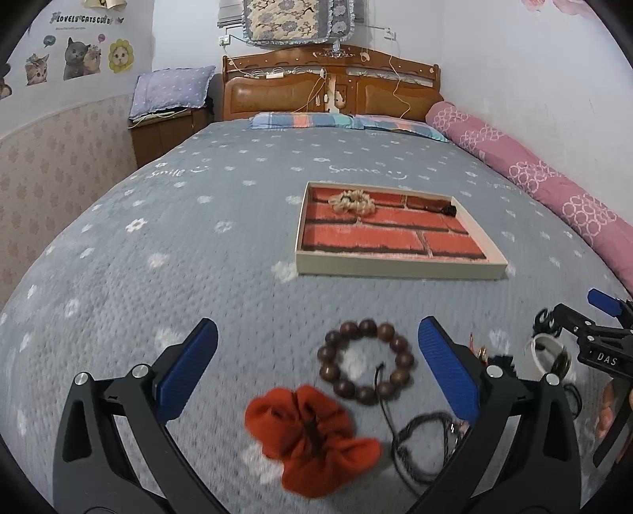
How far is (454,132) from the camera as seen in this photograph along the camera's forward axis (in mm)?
1268

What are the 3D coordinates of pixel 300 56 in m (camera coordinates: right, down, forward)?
(-0.125, -1.514, 1.452)

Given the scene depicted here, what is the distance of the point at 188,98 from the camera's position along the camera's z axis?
4.260 ft

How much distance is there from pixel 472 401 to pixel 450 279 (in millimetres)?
301

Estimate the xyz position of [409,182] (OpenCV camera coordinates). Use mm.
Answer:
(259, -192, 629)

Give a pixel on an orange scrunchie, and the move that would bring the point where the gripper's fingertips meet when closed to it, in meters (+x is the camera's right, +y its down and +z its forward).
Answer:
(309, 439), offset (-0.005, 0.097, 0.004)

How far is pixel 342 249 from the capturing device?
0.363 metres

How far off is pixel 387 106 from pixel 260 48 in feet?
3.662

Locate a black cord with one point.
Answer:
(423, 447)

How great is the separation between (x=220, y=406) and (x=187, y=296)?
0.147 metres

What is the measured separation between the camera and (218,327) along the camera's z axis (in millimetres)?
241

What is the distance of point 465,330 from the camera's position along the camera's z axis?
246 millimetres

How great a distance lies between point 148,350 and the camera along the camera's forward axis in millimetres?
200

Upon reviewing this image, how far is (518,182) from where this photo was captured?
779mm

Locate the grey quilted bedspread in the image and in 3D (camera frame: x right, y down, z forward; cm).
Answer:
(166,245), at (-24.6, -1.0, 34.9)

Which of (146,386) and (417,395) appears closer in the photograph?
(146,386)

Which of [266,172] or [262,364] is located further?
[266,172]

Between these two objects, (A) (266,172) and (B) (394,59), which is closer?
(A) (266,172)

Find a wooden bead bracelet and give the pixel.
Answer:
(366, 362)

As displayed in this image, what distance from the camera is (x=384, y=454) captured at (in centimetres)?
14.4

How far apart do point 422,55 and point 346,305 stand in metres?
2.257
